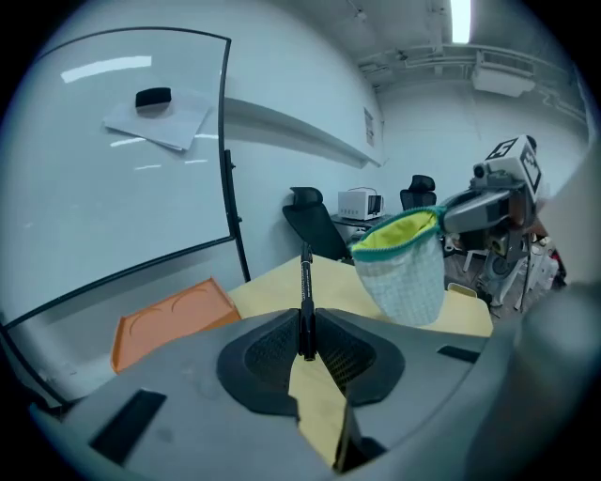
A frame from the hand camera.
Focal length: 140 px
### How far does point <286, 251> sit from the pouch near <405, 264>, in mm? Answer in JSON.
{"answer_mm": 1014}

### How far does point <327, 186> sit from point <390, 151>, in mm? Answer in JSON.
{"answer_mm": 1883}

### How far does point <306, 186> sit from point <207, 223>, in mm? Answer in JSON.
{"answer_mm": 906}

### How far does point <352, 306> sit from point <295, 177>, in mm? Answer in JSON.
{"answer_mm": 1006}

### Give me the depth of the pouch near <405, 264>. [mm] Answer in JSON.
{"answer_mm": 144}

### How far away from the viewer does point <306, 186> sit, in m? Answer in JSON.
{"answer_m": 1.155}

